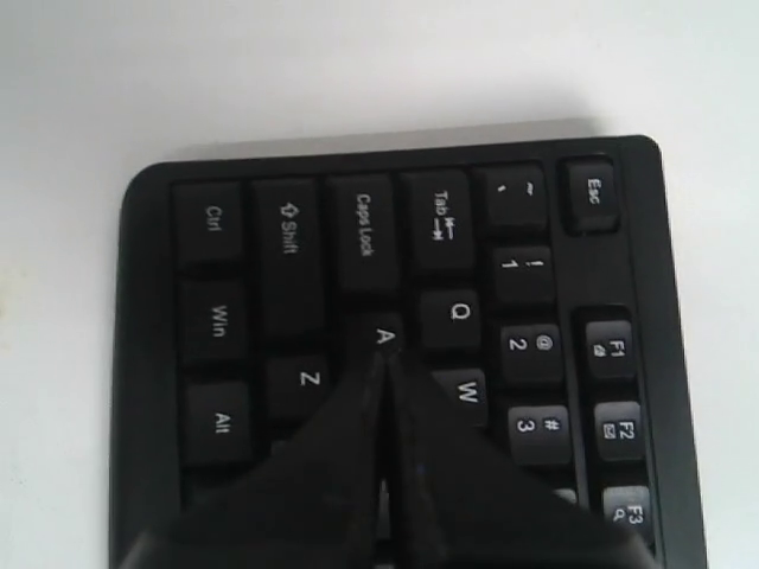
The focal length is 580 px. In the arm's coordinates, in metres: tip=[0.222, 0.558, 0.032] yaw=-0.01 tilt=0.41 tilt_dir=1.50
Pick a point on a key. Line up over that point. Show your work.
Key: pixel (382, 336)
Spot straight below the gripper: (377, 391)
Offset right in the picture ≈ 0.000 m
Offset up in the picture ≈ 0.016 m
Picture right, in the arm's axes = (cos(yaw), sin(yaw)) = (cos(-0.01), sin(-0.01)) = (1.000, -0.010)
Picture up, in the arm's axes = (-sin(yaw), cos(yaw)) = (0.010, 1.000)
Move = offset right · picture right + offset up · picture up = 0.000 · (1.000, -0.010) + 0.016 · (0.010, 1.000) = (0.000, 0.016) m
Goal = tip + move = (0.222, 0.558) + (0.000, 0.016) = (0.222, 0.574) m
Distance to move = √(0.000² + 0.016²) = 0.016 m
Lined up to begin with (within 0.02 m)? 0.016 < 0.02, so yes
